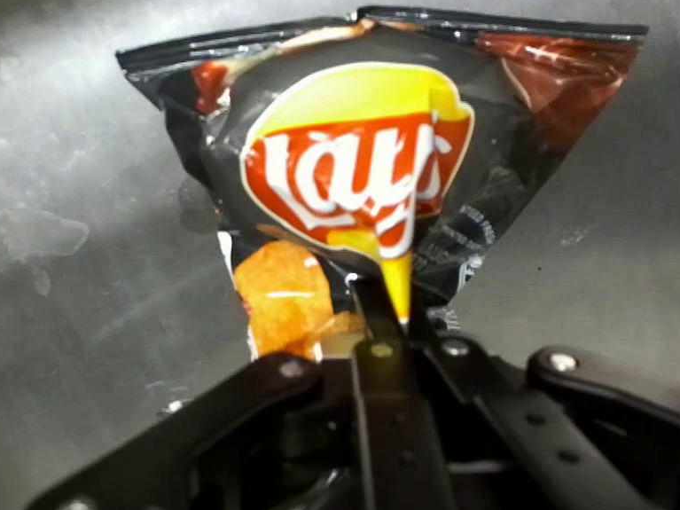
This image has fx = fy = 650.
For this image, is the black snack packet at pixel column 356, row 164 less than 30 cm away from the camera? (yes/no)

Yes

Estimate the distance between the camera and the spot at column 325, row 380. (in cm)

12.0 cm

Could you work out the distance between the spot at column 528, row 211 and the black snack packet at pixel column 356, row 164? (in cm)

13.9 cm

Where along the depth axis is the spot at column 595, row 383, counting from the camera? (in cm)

11.6 cm

